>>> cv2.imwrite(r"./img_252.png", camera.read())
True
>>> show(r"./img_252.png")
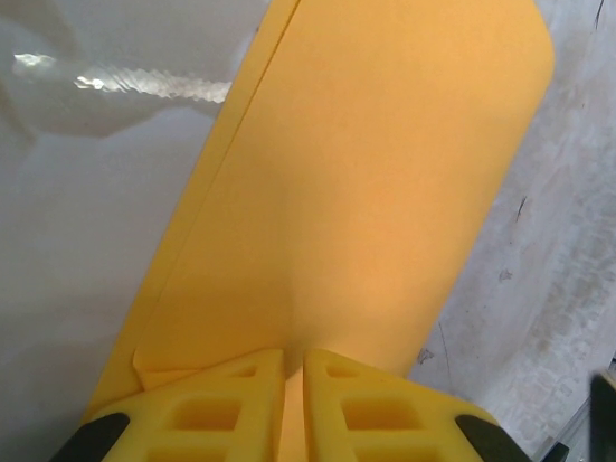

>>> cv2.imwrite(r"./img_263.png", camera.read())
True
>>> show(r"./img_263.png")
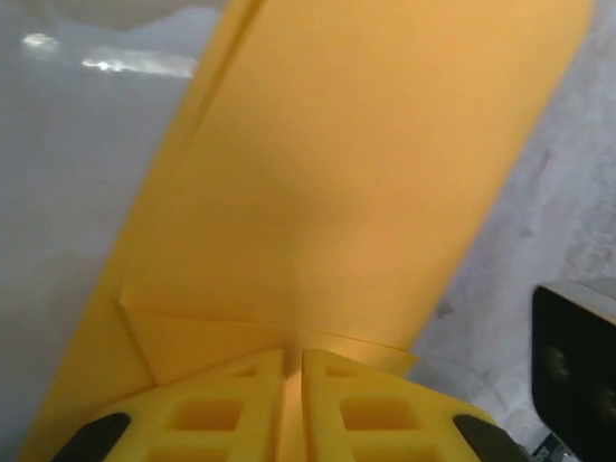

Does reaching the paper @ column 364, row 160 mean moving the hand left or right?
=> I'd say right.
